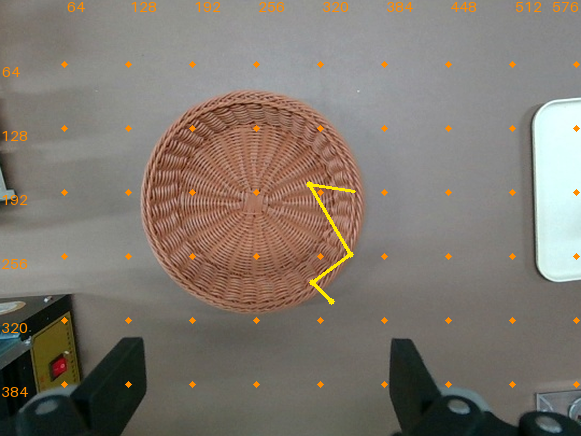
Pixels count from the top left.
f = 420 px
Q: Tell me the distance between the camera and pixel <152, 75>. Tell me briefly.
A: Somewhere near 585 millimeters.
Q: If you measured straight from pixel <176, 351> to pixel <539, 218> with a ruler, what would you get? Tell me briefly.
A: roughly 577 millimeters
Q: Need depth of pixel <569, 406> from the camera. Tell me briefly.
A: Depth: 638 millimeters.
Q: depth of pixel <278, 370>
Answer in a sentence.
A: Pixel <278, 370> sits about 644 millimeters away.
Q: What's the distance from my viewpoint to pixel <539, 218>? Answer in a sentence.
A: It's 599 millimeters away.
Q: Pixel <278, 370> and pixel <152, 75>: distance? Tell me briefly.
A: Around 471 millimeters.
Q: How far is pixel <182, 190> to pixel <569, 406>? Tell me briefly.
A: ~677 millimeters
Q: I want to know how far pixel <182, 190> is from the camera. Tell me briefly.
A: 597 millimeters, roughly.
